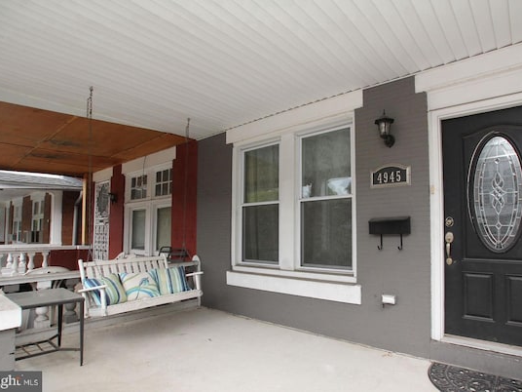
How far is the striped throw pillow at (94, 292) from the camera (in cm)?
352.5
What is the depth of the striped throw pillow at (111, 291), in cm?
371.1
